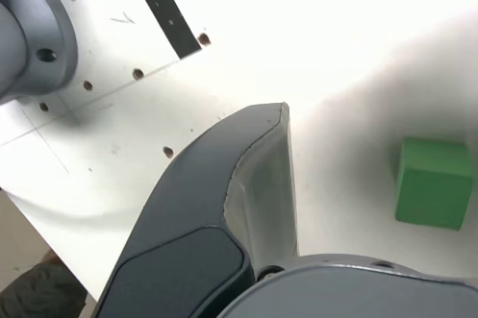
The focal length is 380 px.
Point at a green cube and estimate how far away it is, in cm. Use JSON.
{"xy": [436, 169], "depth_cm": 21.3}
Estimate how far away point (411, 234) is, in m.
0.286
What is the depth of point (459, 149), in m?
0.236
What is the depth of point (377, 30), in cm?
22.3
